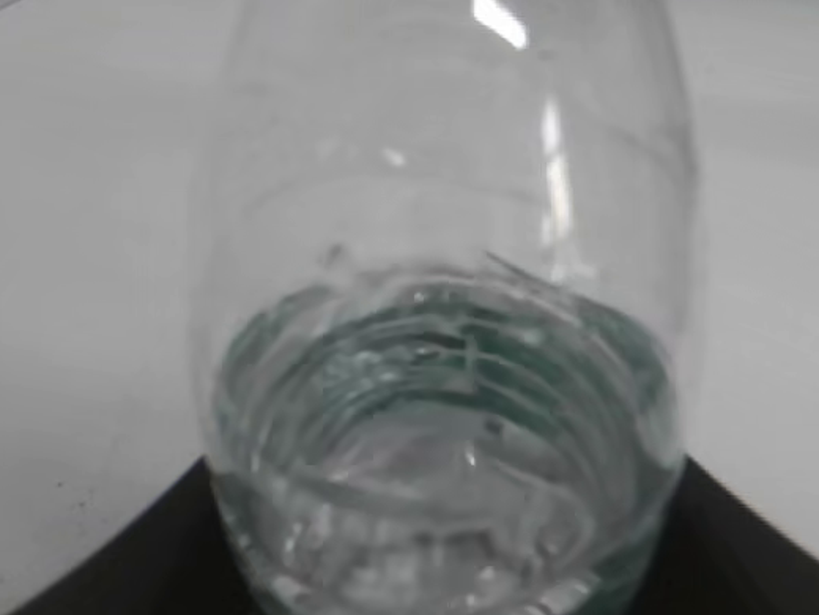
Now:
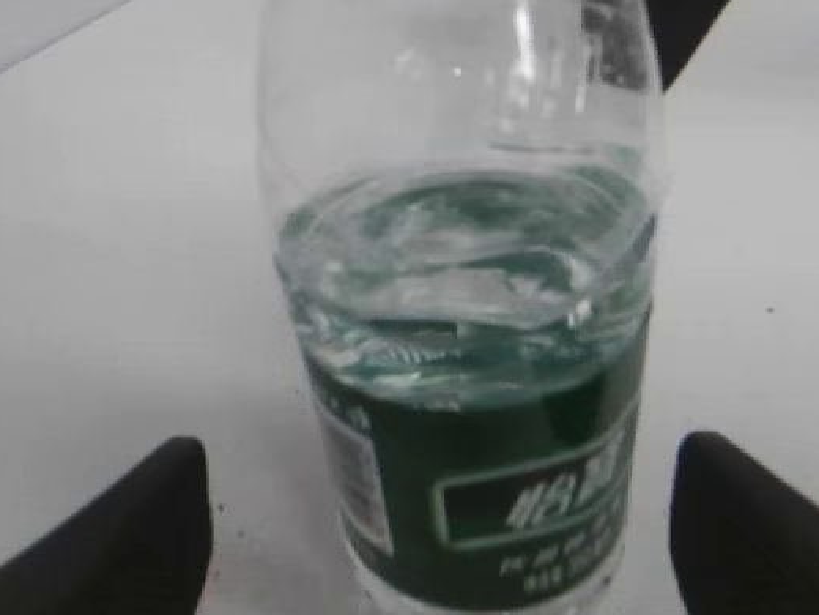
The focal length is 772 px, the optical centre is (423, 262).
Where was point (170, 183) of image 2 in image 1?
[0, 228]
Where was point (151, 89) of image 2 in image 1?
[2, 114]
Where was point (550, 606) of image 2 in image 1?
out of view
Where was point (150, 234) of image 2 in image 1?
out of view
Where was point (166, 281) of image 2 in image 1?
out of view
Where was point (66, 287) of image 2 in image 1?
out of view
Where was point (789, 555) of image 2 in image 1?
on the gripper
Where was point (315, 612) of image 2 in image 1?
out of view
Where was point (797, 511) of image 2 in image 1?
on the gripper
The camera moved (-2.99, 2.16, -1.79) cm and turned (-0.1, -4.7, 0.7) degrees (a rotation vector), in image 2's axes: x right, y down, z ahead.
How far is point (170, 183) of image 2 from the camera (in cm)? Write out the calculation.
In image 1: (0, 228)
Lens distortion: small
Corrected for the turn = (0, 228) rotated by (0.1, 4.7, -0.7) degrees = (79, 233)
Disparity in x = 79 − 170 = -91 px
Pixels from centre = 79 − 423 = -344 px
Depth = (focal length × move right − pixels from centre × move ahead) / disparity = (772 × (-2.99) − (-344) × (-1.79)) / (-91) = (-2308.28 − 615.76) / (-91) = -2924.04 / (-91) = 32.1 cm
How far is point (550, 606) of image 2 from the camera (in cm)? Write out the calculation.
In image 1: out of view, so can't triangulate
Depth ≈ 14.1 cm
